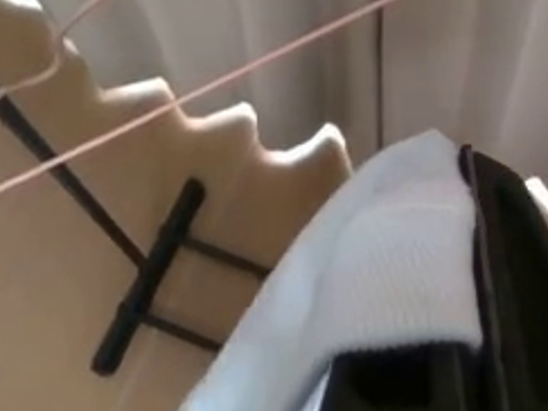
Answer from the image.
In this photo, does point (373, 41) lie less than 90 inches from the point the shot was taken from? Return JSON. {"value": true}
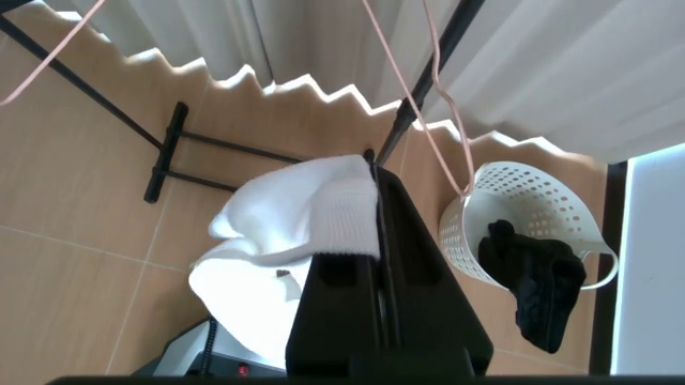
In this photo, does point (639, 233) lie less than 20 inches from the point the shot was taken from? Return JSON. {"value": false}
